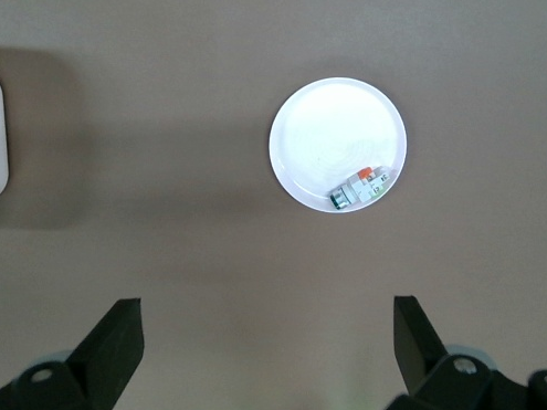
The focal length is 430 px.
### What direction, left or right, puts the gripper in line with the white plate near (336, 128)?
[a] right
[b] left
[a]

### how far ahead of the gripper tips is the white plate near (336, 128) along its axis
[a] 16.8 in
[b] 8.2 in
[a]

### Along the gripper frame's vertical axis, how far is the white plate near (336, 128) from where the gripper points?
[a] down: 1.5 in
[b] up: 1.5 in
[b]

